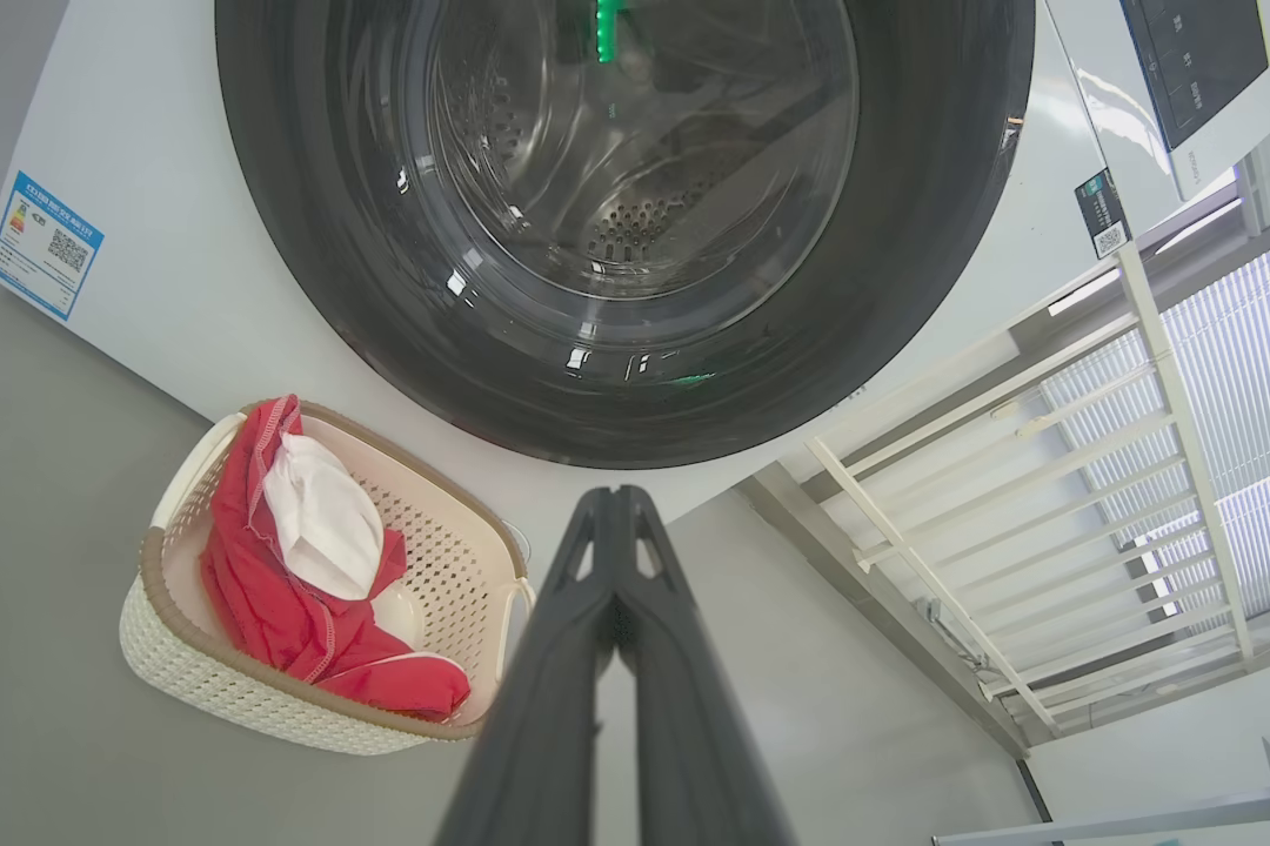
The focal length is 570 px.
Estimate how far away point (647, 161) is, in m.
0.425
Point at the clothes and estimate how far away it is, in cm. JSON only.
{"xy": [298, 588], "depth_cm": 43.1}
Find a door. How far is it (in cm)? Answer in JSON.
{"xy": [920, 257], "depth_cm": 37.9}
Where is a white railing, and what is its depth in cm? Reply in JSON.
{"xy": [1037, 495], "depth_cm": 161.1}
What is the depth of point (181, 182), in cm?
40.0
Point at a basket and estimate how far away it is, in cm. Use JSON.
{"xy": [202, 680], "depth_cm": 35.6}
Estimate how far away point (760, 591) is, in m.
1.335
